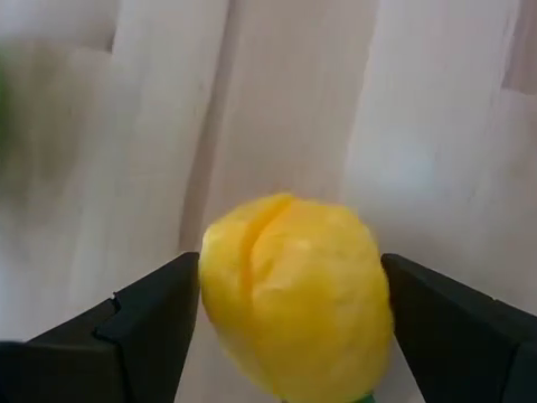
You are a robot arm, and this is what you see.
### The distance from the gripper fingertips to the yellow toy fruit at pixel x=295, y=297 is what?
Roughly 2.5 cm

